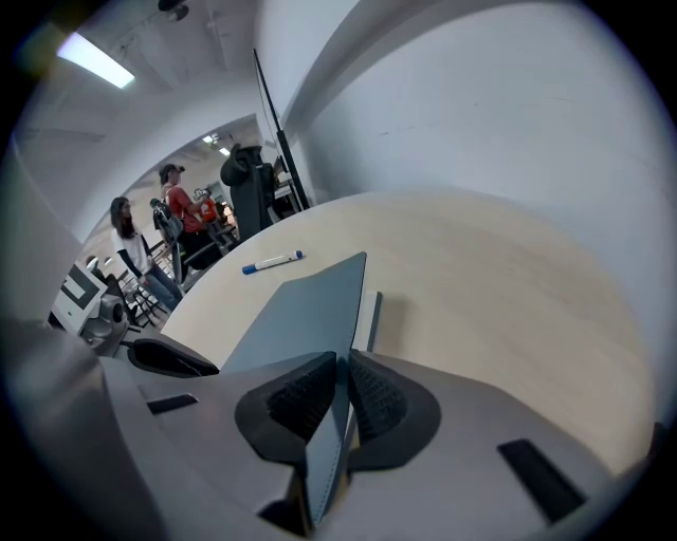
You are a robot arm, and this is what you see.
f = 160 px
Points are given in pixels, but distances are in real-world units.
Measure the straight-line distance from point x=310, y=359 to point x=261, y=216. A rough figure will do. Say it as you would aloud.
thirty-one inches
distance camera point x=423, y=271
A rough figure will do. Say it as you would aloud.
eight inches
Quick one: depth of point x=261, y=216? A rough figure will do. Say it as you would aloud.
twenty-eight inches
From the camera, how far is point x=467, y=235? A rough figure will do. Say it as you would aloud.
nine inches
